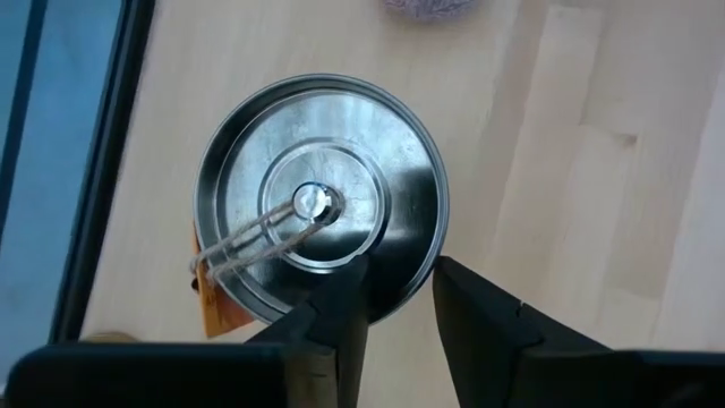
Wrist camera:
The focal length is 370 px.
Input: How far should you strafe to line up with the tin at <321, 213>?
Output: 2 cm left
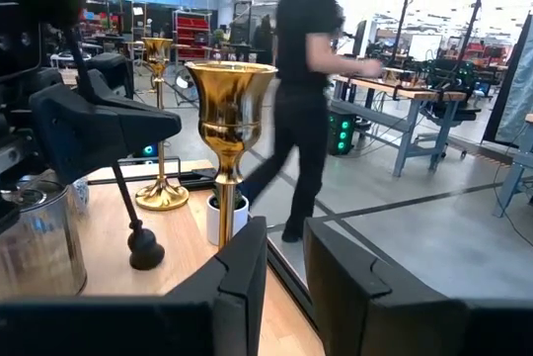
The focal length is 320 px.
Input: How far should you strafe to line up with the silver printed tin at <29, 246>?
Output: 16 cm left
